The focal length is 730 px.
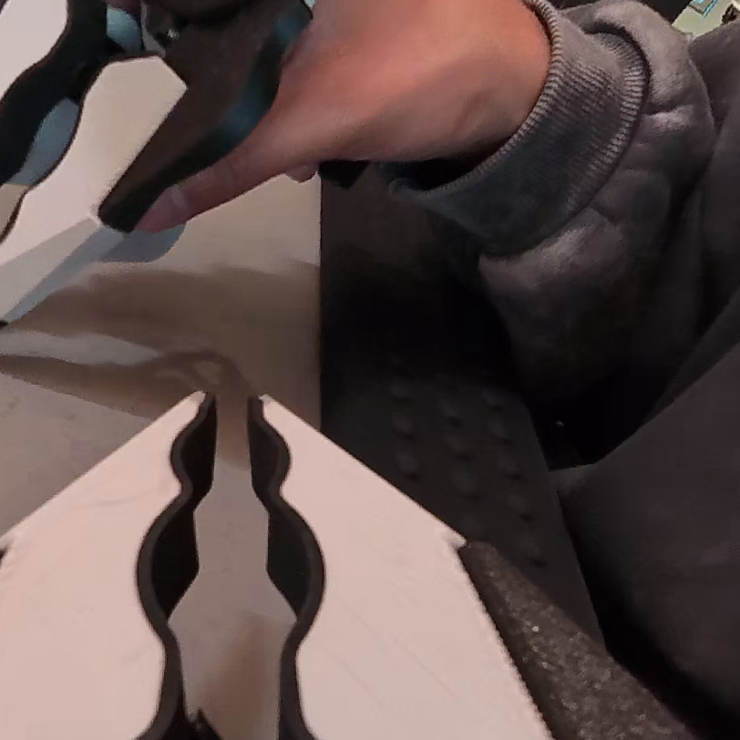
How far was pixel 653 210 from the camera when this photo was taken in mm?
308

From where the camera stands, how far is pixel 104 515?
93 millimetres

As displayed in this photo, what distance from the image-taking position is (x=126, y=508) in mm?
95

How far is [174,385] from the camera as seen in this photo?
0.265 metres

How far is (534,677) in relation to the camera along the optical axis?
0.253ft

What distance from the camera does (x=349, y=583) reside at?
8.7 centimetres

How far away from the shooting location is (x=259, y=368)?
0.299 m

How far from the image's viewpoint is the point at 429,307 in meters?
0.373
